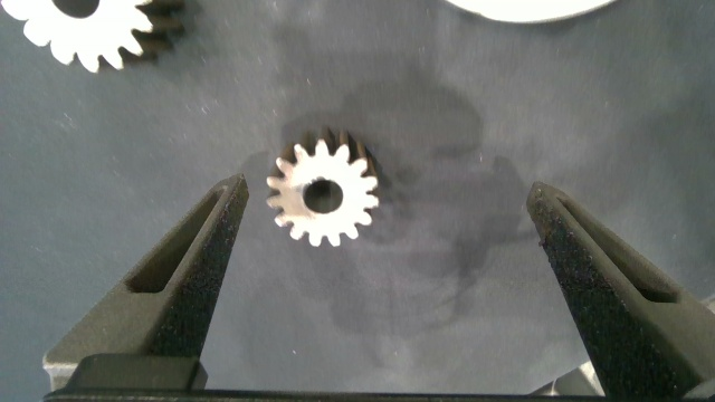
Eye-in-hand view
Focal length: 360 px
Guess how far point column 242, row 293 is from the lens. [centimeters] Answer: 18.1 centimetres.
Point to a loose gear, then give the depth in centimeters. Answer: column 324, row 193, 14.5 centimetres
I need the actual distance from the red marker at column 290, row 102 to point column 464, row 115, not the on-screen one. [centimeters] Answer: I don't see the red marker anywhere in the frame.
